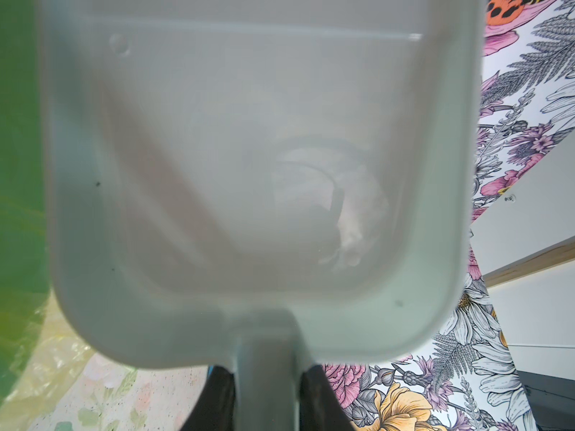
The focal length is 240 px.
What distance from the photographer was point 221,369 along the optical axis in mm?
82

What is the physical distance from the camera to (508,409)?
2.680ft

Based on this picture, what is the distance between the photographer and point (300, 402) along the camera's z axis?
7.7cm

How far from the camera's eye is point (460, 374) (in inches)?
34.01

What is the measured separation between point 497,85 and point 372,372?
33.52 inches

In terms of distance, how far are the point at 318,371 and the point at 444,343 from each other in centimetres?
103.6

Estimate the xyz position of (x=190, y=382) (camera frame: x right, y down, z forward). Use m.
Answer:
(-0.259, 0.411, 0.632)

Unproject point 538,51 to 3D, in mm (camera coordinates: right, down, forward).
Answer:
(365, -226, 381)

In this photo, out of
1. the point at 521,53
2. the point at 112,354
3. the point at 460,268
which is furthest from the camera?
the point at 521,53

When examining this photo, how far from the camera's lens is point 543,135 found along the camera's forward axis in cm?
55.6

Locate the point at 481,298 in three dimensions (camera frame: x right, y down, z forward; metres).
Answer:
(0.684, 0.274, 0.938)

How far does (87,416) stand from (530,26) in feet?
2.706

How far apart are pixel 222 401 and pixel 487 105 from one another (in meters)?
0.607

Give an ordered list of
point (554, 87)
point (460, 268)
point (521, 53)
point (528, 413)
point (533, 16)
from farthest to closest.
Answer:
point (528, 413)
point (554, 87)
point (521, 53)
point (533, 16)
point (460, 268)

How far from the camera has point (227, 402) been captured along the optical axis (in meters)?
0.070

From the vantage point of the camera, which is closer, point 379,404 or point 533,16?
point 533,16

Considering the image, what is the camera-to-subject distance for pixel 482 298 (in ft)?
3.075

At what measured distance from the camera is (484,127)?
0.525 metres

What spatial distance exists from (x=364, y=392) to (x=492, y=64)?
0.921 m

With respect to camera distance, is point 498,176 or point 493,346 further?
point 493,346

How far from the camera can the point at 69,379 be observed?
33.5 cm

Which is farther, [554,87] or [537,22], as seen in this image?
[554,87]

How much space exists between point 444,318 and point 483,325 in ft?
3.339
